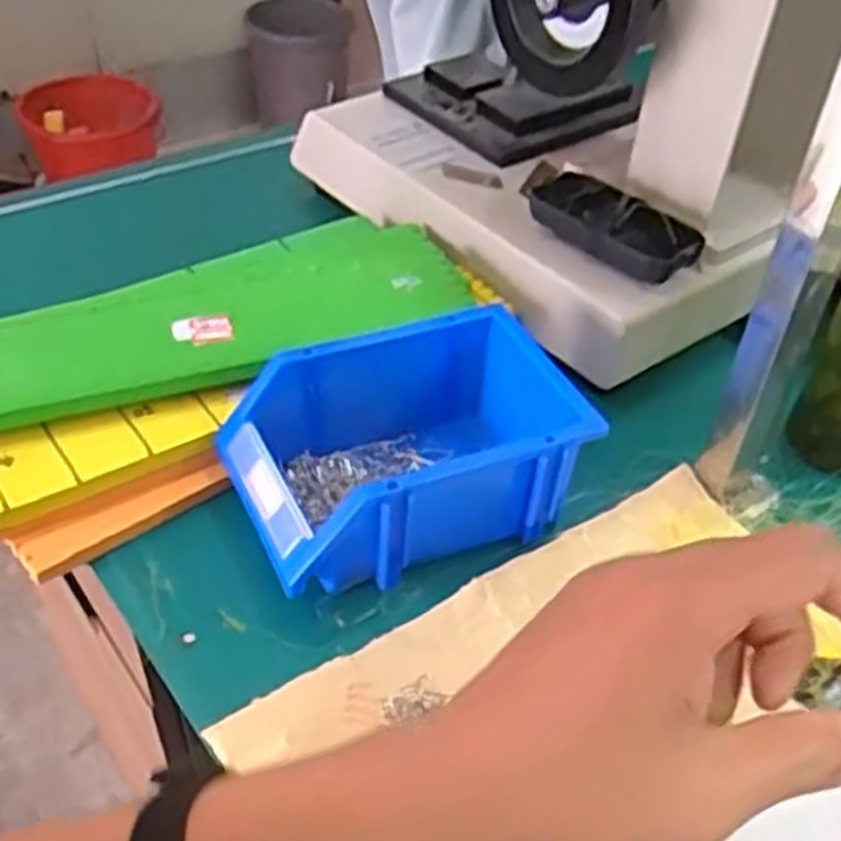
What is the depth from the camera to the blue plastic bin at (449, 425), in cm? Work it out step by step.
Opposite edges: (242, 506), (584, 394)
Actual size across the view ≈ 19.7 cm
Apparent size = sqrt((584 - 242)^2 + (506 - 394)^2) = 360 px
Focal length ≈ 970 px
Depth = focal length * actual size / apparent size = 970 * 19.7 / 360 = 53.1 cm
